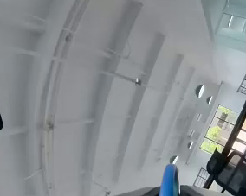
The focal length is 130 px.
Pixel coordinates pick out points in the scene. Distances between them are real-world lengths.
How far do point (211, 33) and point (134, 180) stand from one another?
20.968ft

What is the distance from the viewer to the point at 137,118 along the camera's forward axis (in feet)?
15.35

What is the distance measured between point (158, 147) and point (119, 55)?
16.508 ft

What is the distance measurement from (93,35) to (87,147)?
272.2 cm

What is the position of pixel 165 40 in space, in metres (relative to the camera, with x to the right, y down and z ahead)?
(1.232, -1.924, 4.093)

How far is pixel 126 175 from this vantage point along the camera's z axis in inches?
209.16

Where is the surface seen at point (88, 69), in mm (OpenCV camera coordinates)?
(-741, -613, 3025)

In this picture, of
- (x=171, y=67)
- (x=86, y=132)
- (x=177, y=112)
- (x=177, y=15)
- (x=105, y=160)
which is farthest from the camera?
(x=177, y=112)

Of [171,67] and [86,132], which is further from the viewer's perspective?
[171,67]

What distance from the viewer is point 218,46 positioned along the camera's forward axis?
3454mm

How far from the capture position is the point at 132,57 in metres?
3.74

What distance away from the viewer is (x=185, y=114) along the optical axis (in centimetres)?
664.3

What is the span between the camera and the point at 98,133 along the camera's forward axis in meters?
3.47

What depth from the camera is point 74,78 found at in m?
2.86

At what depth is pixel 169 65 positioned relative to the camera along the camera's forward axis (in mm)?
4974

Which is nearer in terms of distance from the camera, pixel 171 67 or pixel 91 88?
pixel 91 88

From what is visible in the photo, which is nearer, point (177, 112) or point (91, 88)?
point (91, 88)

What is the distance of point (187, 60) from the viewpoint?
17.675 ft

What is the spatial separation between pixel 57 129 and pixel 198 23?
390.1 centimetres

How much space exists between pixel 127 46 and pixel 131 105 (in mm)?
1790

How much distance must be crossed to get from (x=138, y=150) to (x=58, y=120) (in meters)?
3.64

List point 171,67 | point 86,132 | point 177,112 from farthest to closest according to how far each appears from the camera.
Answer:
point 177,112, point 171,67, point 86,132

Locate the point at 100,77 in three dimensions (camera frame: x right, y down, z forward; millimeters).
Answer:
(-523, -488, 3313)
